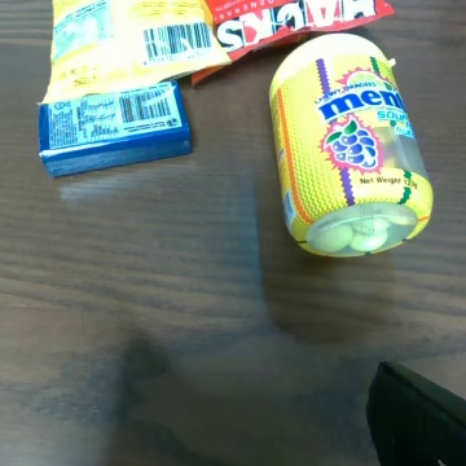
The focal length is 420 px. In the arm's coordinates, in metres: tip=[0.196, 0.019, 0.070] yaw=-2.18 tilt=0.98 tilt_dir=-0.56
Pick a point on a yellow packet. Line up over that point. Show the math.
Yellow packet: pixel (130, 43)
Going straight down, the gripper lands at: (183, 421)
Error right in the picture ≈ -0.028 m
Error up in the picture ≈ 0.190 m
Picture right, in the arm's axes = (cos(yaw), sin(yaw)) = (cos(-2.18), sin(-2.18)) = (-0.572, -0.820)
Picture up, in the arm's axes = (-sin(yaw), cos(yaw)) = (0.820, -0.572)
Move = error right * picture right + error up * picture up = -0.028 * (-0.572, -0.820) + 0.190 * (0.820, -0.572) = (0.172, -0.086) m
Target = tip + move = (0.196, 0.019) + (0.172, -0.086) = (0.368, -0.067) m
Distance to move = sqrt(0.172^2 + (-0.086)^2) = 0.192 m
Lined up before moving (within 0.02 m)? 0.192 >= 0.02, so no
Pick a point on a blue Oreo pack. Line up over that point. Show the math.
Blue Oreo pack: pixel (114, 128)
Going straight down, the gripper lands at: (183, 421)
Error right in the picture ≈ -0.034 m
Error up in the picture ≈ 0.134 m
Picture right, in the arm's axes = (cos(yaw), sin(yaw)) = (cos(-2.18), sin(-2.18)) = (-0.572, -0.820)
Picture up, in the arm's axes = (-sin(yaw), cos(yaw)) = (0.820, -0.572)
Move = error right * picture right + error up * picture up = -0.034 * (-0.572, -0.820) + 0.134 * (0.820, -0.572) = (0.129, -0.049) m
Target = tip + move = (0.196, 0.019) + (0.129, -0.049) = (0.325, -0.030) m
Distance to move = sqrt(0.129^2 + (-0.049)^2) = 0.138 m
Lined up before moving (within 0.02 m)? 0.138 >= 0.02, so no
